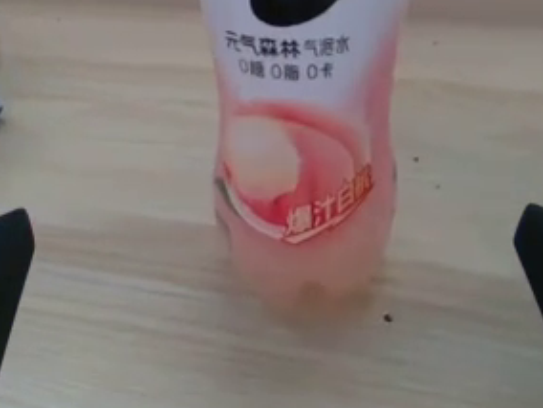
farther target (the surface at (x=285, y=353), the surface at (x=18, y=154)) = the surface at (x=18, y=154)
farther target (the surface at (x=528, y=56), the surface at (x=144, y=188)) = the surface at (x=528, y=56)
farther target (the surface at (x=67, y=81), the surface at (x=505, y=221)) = the surface at (x=67, y=81)
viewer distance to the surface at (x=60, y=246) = 0.278 m
